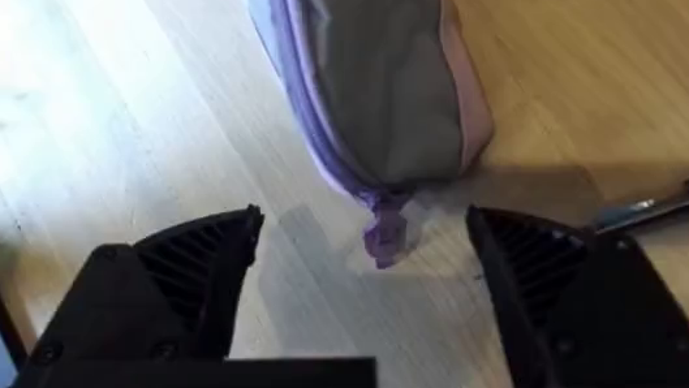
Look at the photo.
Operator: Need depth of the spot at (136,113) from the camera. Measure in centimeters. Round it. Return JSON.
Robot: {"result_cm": 28}
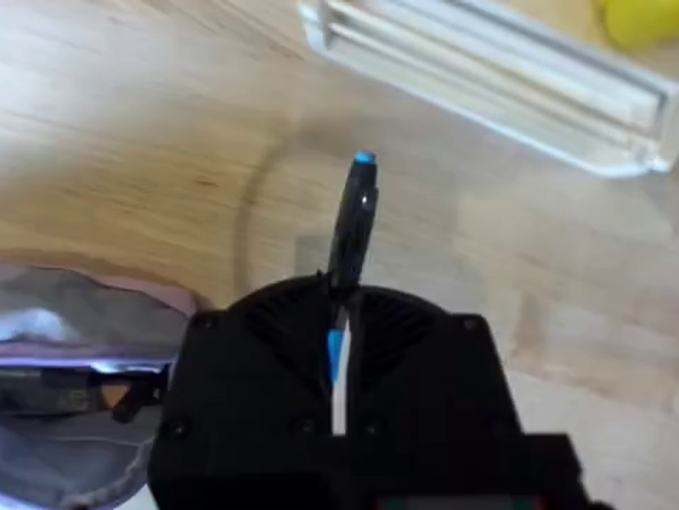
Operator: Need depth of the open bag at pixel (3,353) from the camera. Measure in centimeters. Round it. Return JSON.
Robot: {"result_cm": 22}
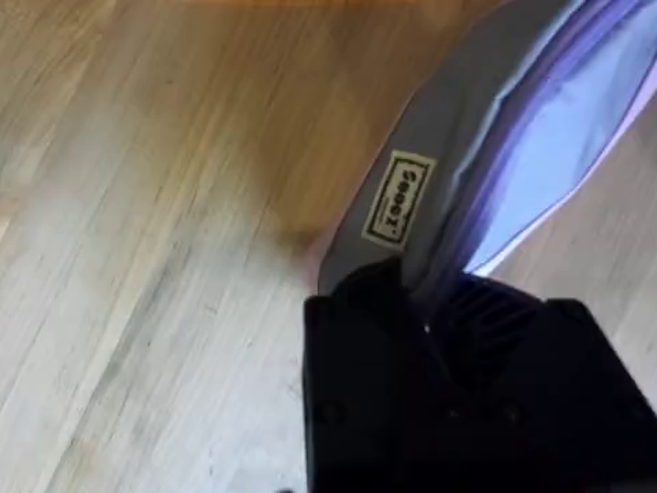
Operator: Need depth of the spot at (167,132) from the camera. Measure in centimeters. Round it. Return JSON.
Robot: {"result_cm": 28}
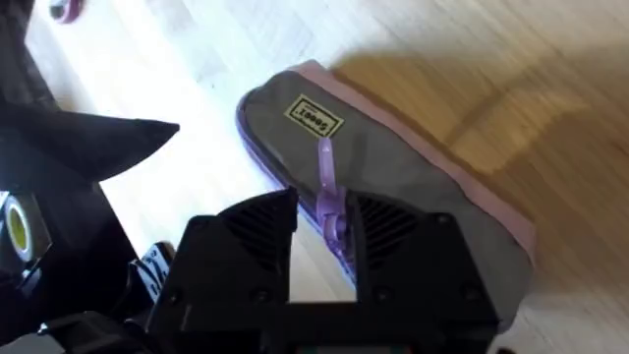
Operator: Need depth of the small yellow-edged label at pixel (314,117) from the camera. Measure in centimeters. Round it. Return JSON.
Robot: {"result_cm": 25}
